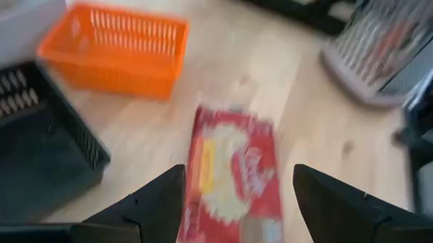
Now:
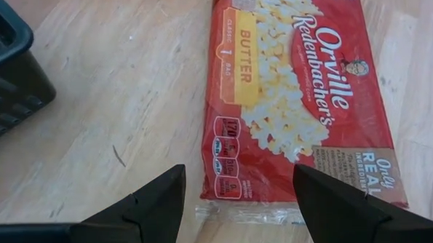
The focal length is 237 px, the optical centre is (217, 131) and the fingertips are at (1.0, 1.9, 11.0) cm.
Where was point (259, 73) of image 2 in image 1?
[213, 176]
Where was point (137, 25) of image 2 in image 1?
[148, 142]
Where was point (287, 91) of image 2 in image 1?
[228, 184]
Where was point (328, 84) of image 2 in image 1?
[250, 182]
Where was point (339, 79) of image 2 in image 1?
[257, 179]
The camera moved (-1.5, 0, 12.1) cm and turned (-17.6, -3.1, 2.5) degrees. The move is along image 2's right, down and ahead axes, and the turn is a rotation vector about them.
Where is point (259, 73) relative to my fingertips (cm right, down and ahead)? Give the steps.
Match in image 1: (213, 176)
Lens distortion: small
Without the rotation = (213, 176) rotated by (17.6, 3.1, -2.5) degrees = (226, 102)
Parallax in x = 226 - 259 = -33 px
Pixels from centre = 226 - 217 = 9 px
Depth = (focal length * move right - pixels from centre * move ahead) / parallax = (237 * (-1.5) - 9 * 12.1) / (-33) = (-355.5 - 108.9) / (-33) = -464.4 / (-33) = 14.1 cm
Right of the camera = (x - centre x) * depth / focal length = (259 - 217) * 14.1 / 237 = 2.5 cm
Down from the camera = (y - centre y) * depth / focal length = (73 - 131) * 14.1 / 237 = -3.5 cm
From the fingertips = (right, down, depth) - fingertips = (2.5, -3.5, 14.1) - (1.0, 1.9, 11.0) = (1.5, -5.4, 3.1) cm
Between the fingers? no
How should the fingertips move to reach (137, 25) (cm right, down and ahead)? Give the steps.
Match in image 1: (148, 142)
Lens distortion: small
Without the rotation = (148, 142) rotated by (17.6, 3.1, -2.5) degrees = (159, 71)
Parallax in y = 71 - 25 = 46 px
Pixels from centre = 71 - 131 = -60 px
Depth = (focal length * move down - pixels from centre * move ahead) / parallax = (237 * 0 - (-60) * 12.1) / 46 = (0 - (-726)) / 46 = 726 / 46 = 15.8 cm
Right of the camera = (x - centre x) * depth / focal length = (137 - 217) * 15.8 / 237 = -5.3 cm
Down from the camera = (y - centre y) * depth / focal length = (25 - 131) * 15.8 / 237 = -7.1 cm
From the fingertips = (right, down, depth) - fingertips = (-5.3, -7.1, 15.8) - (1.0, 1.9, 11.0) = (-6.3, -9.0, 4.8) cm
Between the fingers? no
